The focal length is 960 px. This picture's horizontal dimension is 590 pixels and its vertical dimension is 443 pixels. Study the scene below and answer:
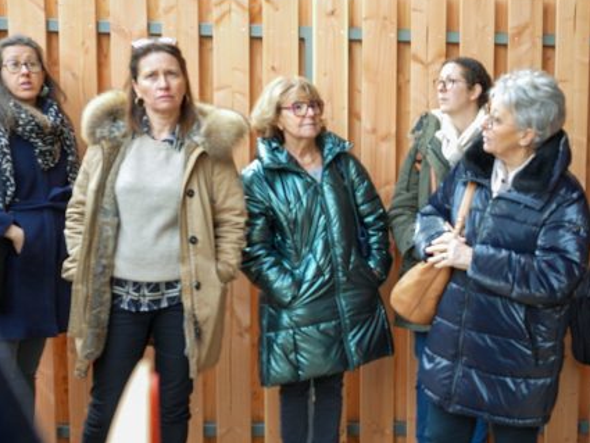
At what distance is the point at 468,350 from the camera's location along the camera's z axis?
320 centimetres

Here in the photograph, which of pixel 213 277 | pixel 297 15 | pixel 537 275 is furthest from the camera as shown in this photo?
pixel 297 15

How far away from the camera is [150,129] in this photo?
4013 mm

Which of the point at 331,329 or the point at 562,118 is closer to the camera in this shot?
the point at 562,118

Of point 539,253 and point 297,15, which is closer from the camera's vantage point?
point 539,253

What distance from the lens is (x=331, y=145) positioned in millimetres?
4097

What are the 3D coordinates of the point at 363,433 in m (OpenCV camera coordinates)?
(0.34, 1.06, 4.78)

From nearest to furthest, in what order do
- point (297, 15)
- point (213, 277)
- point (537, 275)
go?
point (537, 275), point (213, 277), point (297, 15)

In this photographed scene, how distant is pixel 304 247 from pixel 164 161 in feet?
2.12

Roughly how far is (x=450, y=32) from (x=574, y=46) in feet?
1.95

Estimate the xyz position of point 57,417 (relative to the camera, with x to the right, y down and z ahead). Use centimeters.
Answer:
(-110, 94, 485)

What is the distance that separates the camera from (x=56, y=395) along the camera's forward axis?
15.9ft

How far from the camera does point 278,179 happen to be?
406cm

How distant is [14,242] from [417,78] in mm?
1894

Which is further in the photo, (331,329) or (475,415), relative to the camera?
(331,329)

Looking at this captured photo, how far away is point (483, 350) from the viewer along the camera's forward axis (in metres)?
3.17

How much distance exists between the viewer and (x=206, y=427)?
4.83 meters

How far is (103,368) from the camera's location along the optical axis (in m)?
3.94

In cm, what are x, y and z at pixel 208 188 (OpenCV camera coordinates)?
(-33, -13, 398)

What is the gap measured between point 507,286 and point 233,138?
4.61ft

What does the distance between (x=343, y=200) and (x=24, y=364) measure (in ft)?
4.89

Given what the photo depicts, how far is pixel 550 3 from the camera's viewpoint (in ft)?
14.8

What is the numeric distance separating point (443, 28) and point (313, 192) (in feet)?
3.69
